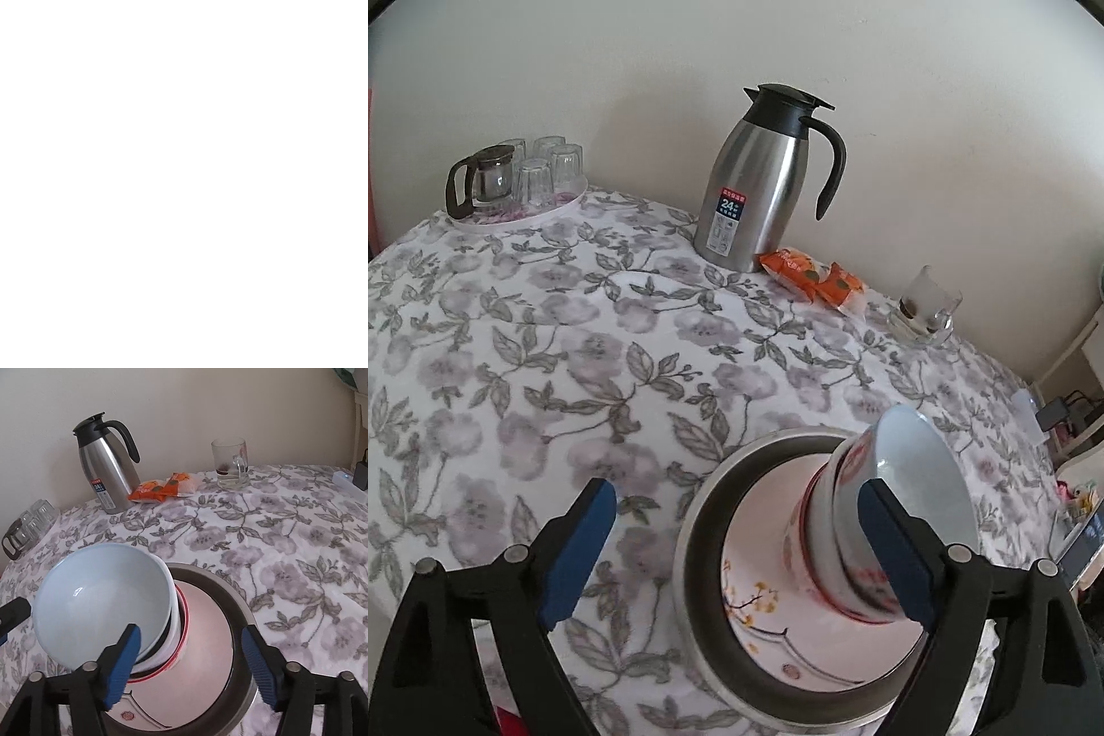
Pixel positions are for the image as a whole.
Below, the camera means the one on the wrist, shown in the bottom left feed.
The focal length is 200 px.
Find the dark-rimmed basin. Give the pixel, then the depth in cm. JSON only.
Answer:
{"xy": [238, 612], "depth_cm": 19.5}

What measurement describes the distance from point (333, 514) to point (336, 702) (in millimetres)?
410

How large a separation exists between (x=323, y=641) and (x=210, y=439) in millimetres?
560

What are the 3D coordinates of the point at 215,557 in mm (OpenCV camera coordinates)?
(53, 9, 331)

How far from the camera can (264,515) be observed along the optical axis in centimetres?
36.3

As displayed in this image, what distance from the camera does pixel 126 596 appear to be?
166 mm

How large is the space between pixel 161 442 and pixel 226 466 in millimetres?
238

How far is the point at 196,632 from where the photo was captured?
197 mm

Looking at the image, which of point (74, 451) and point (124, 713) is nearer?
point (124, 713)

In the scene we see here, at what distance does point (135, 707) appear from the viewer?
16.4 centimetres

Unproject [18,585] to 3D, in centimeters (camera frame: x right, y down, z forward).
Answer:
(-51.9, 8.7, 45.5)

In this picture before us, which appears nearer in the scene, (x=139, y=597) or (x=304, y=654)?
(x=139, y=597)

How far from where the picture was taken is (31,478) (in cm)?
59.2

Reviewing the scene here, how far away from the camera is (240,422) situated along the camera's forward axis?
0.465 meters

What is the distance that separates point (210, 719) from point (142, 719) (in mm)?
75

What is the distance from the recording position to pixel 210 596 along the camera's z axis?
21.8cm

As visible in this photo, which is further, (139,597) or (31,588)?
(31,588)

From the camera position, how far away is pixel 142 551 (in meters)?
0.170
